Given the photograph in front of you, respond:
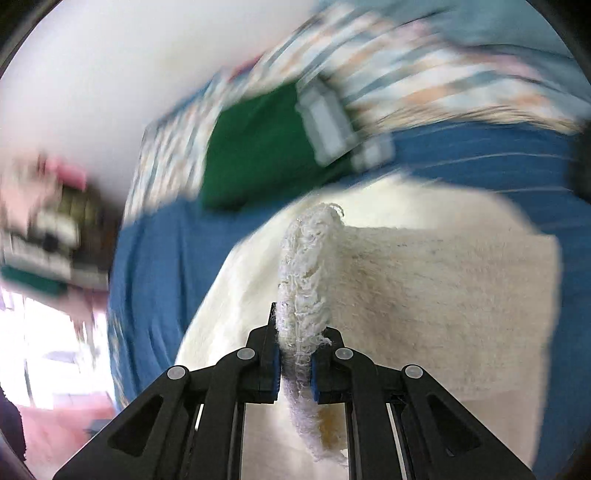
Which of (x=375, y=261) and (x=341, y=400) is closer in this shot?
(x=341, y=400)

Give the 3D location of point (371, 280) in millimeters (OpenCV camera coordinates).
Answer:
(48, 18, 138)

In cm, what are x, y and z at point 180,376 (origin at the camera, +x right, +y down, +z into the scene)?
(-4.0, 4.3, 6.2)

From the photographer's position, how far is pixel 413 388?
0.061m

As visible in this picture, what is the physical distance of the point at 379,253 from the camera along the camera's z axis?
5.46 inches

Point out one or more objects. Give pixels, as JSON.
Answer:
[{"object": "folded green garment", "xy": [255, 148]}]

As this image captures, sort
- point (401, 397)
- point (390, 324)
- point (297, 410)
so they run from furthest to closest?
point (390, 324)
point (297, 410)
point (401, 397)

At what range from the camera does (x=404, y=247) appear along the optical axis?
133 mm

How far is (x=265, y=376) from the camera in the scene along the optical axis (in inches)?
2.81

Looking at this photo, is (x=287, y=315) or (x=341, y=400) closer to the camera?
(x=341, y=400)

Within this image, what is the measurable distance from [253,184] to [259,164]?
2.0 cm

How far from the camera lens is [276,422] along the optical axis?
0.414ft

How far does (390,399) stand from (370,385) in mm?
16

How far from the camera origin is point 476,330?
0.308 feet

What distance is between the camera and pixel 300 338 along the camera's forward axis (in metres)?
0.089

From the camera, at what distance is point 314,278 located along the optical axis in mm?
97

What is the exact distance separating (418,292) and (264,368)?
0.102 meters

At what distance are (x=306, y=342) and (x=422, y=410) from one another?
0.054 m
